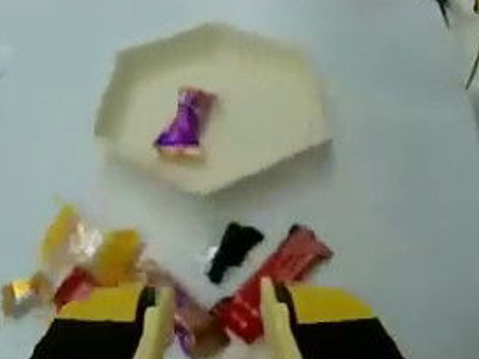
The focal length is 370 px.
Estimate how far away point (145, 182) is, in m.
0.307
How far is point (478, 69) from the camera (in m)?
1.581
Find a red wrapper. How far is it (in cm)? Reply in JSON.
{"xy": [302, 250], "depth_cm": 24.6}
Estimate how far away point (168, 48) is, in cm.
39.6
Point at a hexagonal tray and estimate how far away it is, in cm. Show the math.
Pixel: (266, 118)
Edge pixels: (105, 141), (313, 75)
Apparent size = sqrt((313 - 105)^2 + (141 - 75)^2) = 218 px
Physical size ≈ 20.6 cm
Depth = focal length * physical size / apparent size = 370 * 20.6 / 218 = 35.0 cm
